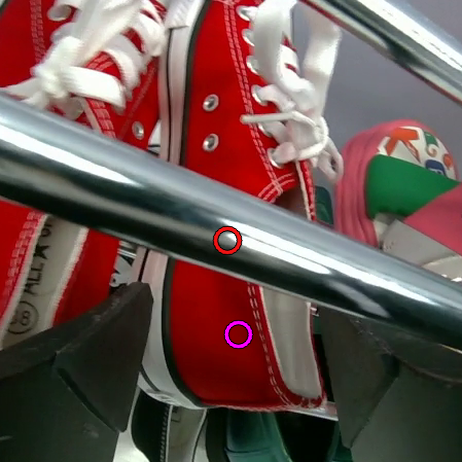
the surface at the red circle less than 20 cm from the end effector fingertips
Yes
